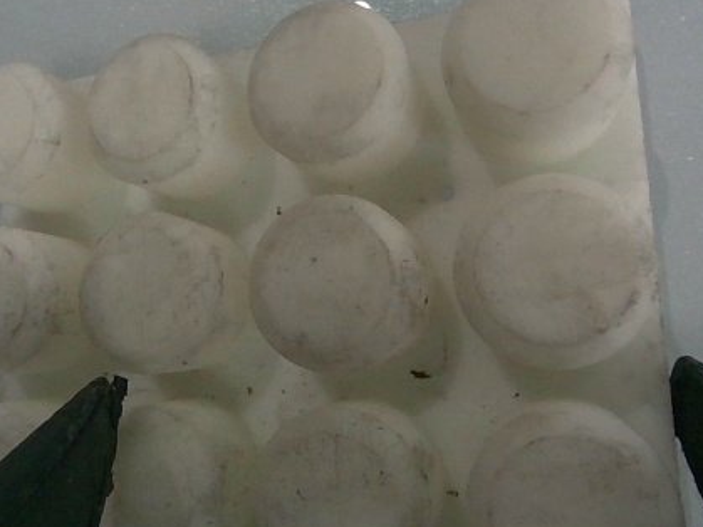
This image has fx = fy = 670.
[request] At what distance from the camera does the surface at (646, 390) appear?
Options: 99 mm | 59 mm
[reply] 99 mm
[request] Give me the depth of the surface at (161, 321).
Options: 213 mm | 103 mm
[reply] 103 mm
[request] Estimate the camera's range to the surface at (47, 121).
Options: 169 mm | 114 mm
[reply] 114 mm
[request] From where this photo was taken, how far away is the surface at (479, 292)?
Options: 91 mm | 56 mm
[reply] 91 mm
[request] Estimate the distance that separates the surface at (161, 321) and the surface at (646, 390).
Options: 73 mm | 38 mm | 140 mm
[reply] 73 mm
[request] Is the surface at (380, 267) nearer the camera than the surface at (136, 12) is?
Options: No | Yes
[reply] Yes
